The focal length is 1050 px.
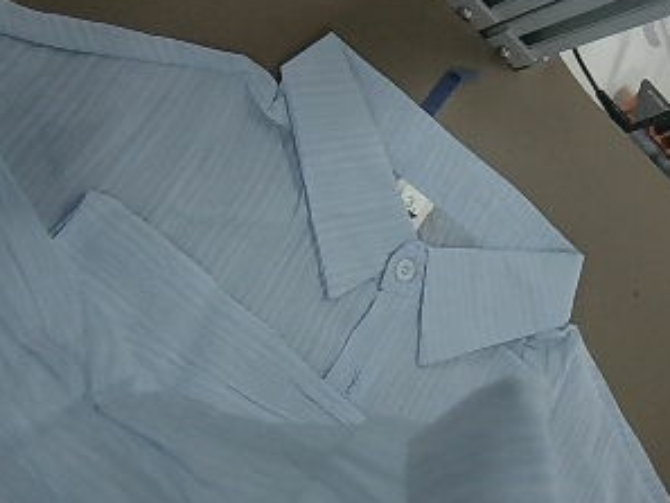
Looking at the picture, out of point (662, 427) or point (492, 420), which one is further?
point (662, 427)

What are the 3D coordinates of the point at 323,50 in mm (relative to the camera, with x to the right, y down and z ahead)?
(-6, -104, 548)

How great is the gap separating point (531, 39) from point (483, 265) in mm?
129

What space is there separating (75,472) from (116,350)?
56mm

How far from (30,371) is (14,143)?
0.328ft

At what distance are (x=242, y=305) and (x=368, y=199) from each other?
89 millimetres

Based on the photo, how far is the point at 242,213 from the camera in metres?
0.526

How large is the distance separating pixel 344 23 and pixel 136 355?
203 mm

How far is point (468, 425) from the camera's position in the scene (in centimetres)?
20.2

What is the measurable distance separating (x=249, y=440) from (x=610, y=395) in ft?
0.795

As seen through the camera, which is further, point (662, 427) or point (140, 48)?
point (662, 427)

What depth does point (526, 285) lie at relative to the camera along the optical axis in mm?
596

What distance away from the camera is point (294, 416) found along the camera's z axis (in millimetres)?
531

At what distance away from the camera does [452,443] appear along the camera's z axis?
20.2 centimetres

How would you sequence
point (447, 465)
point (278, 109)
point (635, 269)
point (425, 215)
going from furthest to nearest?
point (635, 269), point (425, 215), point (278, 109), point (447, 465)

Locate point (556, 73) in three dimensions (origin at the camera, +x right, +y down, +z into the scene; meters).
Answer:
(0.133, -0.108, 0.622)

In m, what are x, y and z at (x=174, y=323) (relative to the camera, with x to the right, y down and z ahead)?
(-0.074, 0.034, 0.506)

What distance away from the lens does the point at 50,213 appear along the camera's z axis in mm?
486

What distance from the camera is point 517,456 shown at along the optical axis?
0.187 meters

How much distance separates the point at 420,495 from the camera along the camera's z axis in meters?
0.198

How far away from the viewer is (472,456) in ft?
0.636

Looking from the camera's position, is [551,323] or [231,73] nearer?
[231,73]

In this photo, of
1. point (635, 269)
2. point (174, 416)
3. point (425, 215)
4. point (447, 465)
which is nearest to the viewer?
point (447, 465)
